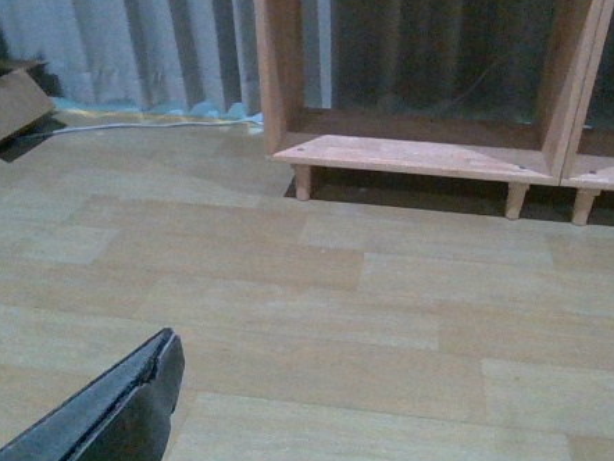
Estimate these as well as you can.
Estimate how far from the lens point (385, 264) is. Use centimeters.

Approx. 101.6 centimeters.

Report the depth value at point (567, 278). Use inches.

Approx. 38.0 inches.

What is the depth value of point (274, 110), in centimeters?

Approx. 117.6 centimeters.

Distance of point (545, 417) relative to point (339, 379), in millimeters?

Approx. 291 millimeters.

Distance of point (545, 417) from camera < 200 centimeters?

Yep.

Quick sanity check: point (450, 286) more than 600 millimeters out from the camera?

Yep.

